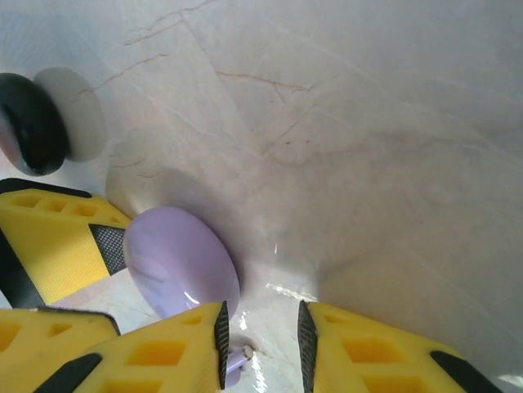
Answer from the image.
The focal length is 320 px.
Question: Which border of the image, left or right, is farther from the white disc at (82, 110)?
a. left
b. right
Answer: b

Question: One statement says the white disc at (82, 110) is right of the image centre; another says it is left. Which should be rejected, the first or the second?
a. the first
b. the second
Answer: a

